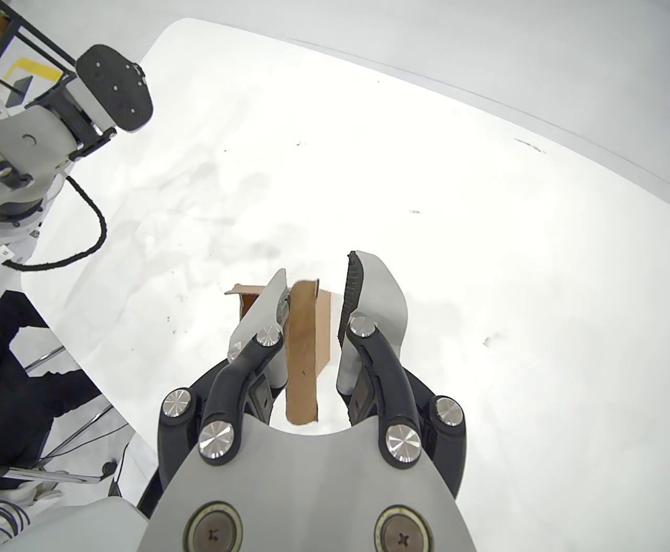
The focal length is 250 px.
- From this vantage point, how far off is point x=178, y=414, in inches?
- Its depth is about 2.8 inches.
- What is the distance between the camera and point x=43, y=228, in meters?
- I'd estimate 0.448 meters.
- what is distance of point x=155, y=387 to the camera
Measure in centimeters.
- Around 34.6 centimeters.
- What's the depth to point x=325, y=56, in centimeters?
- The depth is 34.4 centimeters.
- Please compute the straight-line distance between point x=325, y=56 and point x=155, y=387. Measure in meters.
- Just about 0.524 meters.
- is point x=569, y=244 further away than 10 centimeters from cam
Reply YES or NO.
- YES
